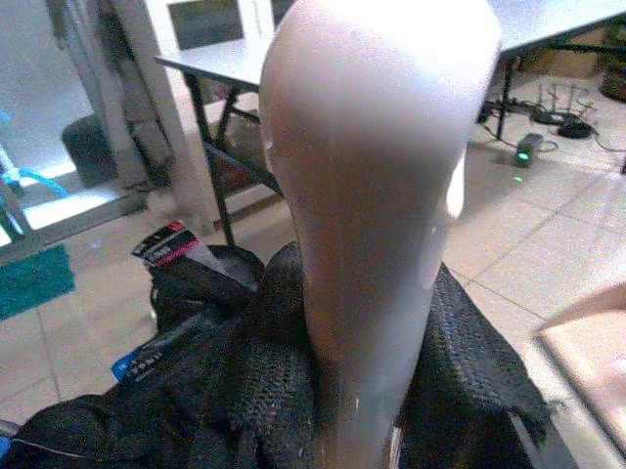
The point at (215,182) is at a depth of 1074 millimeters.
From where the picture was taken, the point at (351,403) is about 63 millimeters away.
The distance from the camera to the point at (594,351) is 560 millimeters.
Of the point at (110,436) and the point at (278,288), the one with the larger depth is the point at (110,436).
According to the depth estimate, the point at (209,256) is 878 millimeters from the camera.
